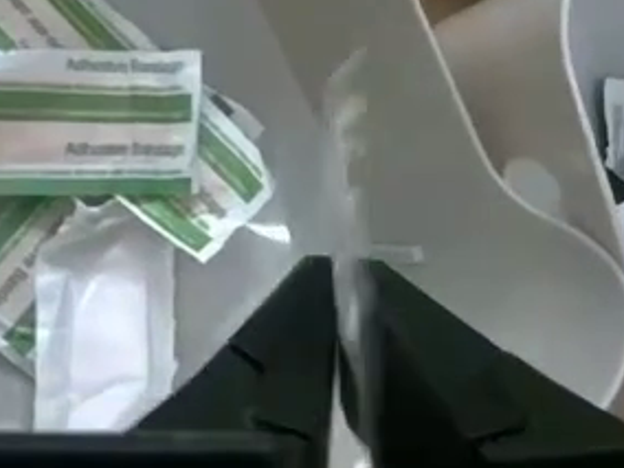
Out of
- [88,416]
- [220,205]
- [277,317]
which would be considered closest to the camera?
[277,317]

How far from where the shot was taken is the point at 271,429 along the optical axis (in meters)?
0.061

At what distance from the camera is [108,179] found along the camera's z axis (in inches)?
6.76

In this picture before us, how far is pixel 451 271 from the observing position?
0.192 meters

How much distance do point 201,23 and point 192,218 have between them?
0.172 feet

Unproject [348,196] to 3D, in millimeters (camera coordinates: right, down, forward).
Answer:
(10, -11, 206)

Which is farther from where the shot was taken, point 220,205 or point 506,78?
point 220,205

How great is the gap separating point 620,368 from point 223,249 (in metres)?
0.098

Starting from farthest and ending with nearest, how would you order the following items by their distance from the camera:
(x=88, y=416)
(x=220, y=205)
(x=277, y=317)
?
(x=220, y=205), (x=88, y=416), (x=277, y=317)

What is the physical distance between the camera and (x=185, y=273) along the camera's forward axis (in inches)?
7.20

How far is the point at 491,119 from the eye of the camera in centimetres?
16.7

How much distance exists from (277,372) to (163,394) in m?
0.114

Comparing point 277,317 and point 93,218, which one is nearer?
point 277,317

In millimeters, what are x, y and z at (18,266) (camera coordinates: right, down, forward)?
(-68, 8, 163)

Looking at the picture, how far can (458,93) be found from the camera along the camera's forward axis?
17.6cm

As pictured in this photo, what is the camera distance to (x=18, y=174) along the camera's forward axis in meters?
0.164

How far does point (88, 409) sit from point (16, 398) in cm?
1.7

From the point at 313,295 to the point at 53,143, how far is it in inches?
3.98

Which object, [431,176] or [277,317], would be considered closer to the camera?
[277,317]

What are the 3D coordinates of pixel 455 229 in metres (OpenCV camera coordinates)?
(0.036, -0.001, 0.182)

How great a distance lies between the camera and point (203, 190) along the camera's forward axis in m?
0.184

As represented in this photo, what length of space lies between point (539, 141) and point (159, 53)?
9.4 centimetres

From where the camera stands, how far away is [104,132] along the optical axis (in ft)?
0.562
